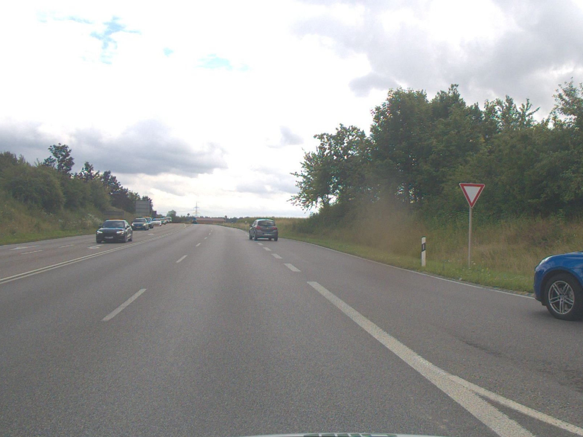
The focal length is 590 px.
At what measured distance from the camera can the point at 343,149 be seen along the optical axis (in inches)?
2102

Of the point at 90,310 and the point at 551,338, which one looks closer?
the point at 551,338

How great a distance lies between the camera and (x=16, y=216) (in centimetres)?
5154

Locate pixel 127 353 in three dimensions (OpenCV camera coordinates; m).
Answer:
(-1.88, 1.48, 6.89)

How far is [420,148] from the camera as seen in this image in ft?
133

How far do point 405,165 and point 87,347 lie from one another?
120 feet

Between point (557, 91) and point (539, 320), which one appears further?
point (557, 91)

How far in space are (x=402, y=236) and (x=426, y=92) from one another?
1763cm

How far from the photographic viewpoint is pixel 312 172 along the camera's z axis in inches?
2371

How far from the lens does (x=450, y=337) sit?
7.73m

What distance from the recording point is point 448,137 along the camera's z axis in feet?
124

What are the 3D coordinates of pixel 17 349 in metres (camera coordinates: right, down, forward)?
(-3.26, 1.49, 7.18)

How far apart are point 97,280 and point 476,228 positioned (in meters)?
20.6

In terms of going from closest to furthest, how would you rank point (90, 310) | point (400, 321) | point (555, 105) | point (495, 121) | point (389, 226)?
point (400, 321)
point (90, 310)
point (555, 105)
point (389, 226)
point (495, 121)

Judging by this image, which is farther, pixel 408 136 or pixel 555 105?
pixel 408 136

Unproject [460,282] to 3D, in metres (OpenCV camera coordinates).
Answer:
(4.46, 1.62, 15.28)

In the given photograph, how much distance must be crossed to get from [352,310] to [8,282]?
9.31 meters

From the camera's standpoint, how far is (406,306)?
34.0 feet

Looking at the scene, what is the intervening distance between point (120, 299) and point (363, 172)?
1507 inches

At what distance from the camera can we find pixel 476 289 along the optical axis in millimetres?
13823

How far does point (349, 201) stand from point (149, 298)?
42.7 metres

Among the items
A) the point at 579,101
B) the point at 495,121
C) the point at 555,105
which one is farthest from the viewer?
the point at 495,121

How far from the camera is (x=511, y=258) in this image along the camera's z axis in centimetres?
2105
